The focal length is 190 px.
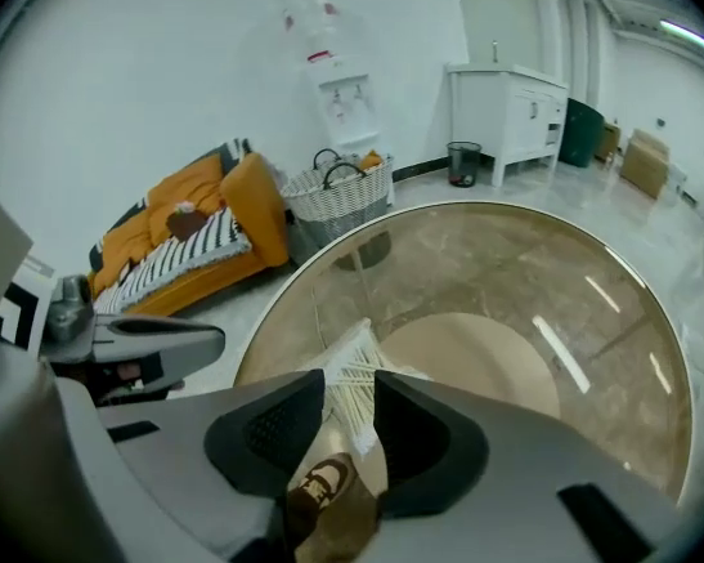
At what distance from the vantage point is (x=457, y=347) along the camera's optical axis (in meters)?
0.389

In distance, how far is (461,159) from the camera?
40.94 inches

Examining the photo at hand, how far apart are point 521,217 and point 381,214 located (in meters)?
0.566

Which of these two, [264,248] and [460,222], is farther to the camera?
[264,248]

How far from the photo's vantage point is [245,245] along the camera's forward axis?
62.7cm

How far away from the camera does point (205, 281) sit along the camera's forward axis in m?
0.726

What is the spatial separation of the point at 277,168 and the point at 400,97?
2.987 ft

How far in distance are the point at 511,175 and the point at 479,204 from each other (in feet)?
5.023

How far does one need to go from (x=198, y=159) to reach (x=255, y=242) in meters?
0.752

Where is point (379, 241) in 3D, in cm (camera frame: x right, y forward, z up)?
(4.6, 32.4, 6.8)

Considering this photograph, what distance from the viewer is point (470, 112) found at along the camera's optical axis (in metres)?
0.929

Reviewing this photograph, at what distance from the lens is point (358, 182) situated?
1.913 ft

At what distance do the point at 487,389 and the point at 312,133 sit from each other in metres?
1.361

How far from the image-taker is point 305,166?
1.093 metres

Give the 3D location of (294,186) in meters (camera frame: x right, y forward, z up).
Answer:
(-0.245, 0.753, 0.403)

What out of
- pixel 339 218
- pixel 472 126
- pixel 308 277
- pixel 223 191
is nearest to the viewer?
pixel 308 277

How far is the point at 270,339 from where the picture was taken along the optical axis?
0.240 m

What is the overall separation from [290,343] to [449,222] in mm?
322

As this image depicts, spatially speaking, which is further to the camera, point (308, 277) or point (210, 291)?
point (210, 291)

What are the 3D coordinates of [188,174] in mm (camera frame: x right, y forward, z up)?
(-849, 749, 551)

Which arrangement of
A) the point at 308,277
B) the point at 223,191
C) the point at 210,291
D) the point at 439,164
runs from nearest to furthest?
the point at 308,277 < the point at 223,191 < the point at 210,291 < the point at 439,164

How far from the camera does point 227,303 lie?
0.923 meters
